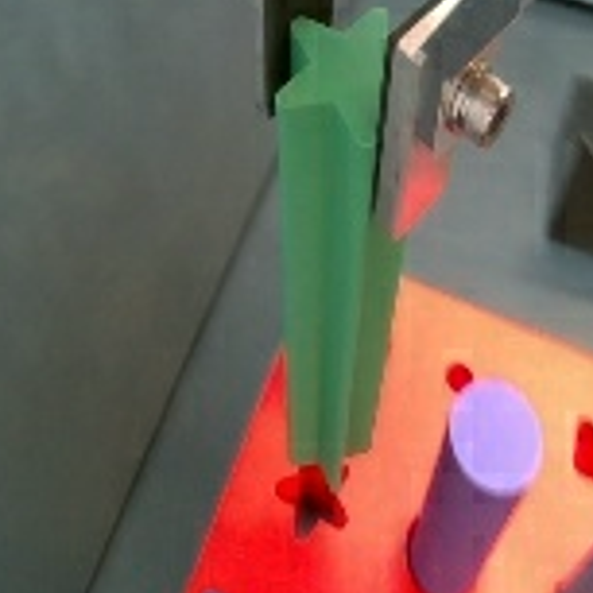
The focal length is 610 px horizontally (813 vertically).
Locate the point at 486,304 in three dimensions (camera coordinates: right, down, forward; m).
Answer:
(0.132, 0.004, 0.419)

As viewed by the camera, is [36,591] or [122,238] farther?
[122,238]

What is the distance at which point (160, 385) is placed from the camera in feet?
1.248

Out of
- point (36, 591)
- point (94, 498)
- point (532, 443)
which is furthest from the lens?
point (94, 498)

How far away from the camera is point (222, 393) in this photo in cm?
39.3

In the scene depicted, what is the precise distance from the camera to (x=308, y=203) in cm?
15.2

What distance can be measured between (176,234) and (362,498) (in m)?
0.178

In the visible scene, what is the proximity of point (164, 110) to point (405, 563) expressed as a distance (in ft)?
0.852

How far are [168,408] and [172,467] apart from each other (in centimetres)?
3.0

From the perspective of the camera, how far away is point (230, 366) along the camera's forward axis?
40.2 cm

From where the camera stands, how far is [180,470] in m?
0.371

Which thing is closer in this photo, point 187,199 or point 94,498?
point 94,498

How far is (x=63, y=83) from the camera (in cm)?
35.7

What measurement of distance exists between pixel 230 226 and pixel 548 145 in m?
0.264

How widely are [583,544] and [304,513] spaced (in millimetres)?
139

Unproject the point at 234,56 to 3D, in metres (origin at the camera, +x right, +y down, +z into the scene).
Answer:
(-0.046, -0.136, 0.451)

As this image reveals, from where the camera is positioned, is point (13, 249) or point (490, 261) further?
point (490, 261)

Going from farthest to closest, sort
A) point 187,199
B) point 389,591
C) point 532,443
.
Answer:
point 187,199 → point 389,591 → point 532,443

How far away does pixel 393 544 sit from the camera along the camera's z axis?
0.984 ft

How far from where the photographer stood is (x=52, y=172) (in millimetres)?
347

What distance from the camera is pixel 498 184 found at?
0.469 m

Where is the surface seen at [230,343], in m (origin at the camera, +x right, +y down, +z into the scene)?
(-0.044, 0.023, 0.409)

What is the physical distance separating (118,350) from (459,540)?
0.704 feet
